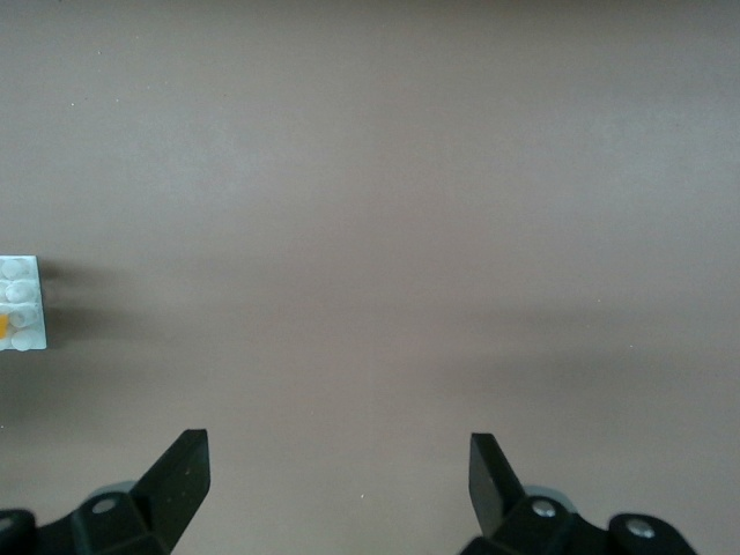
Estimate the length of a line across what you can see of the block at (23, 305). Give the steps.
Actual size ≈ 12.7 cm
Edges: (23, 256), (23, 350)
Size in pixels = 350 - 256 = 94 px
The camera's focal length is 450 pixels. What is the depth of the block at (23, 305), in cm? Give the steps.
Distance from the camera = focal length × actual size / size in pixels = 450 × 12.7 / 94 = 60.8 cm
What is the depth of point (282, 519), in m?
0.644
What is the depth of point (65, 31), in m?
0.548
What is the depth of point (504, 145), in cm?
56.2
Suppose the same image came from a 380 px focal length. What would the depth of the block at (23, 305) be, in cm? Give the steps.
Distance from the camera = focal length × actual size / size in pixels = 380 × 12.7 / 94 = 51.3 cm
